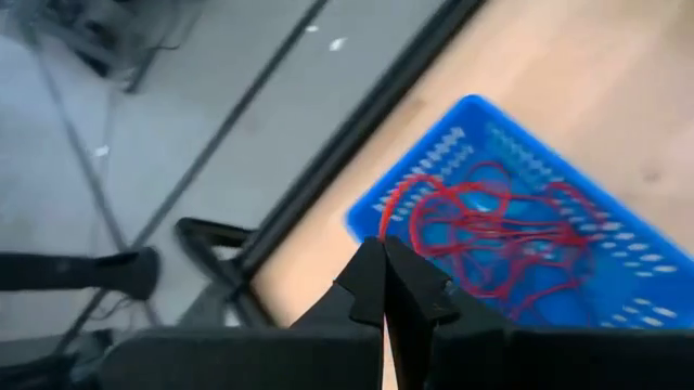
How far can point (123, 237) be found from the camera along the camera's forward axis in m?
1.850

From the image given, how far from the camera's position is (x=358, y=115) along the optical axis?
285 mm

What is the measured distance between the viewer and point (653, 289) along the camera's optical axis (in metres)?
0.177

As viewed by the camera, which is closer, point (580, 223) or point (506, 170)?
point (580, 223)

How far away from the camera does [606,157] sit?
21.8 cm

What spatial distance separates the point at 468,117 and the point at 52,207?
9.427 feet

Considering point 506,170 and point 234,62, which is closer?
point 506,170

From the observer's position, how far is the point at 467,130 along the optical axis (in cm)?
22.5

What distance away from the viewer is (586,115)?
0.228 meters

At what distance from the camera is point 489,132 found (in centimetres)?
21.9

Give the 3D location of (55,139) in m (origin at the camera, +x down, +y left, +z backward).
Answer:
(-0.413, 2.051, -2.424)

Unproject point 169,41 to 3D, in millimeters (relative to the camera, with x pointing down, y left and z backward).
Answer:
(-897, 1030, -1993)

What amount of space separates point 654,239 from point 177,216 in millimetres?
1789

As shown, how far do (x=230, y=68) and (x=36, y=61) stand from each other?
2344 millimetres

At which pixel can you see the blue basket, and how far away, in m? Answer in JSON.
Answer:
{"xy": [521, 234], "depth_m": 0.230}

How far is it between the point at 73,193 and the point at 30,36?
1870mm

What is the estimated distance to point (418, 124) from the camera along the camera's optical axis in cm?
28.0

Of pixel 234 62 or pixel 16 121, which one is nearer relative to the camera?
pixel 234 62
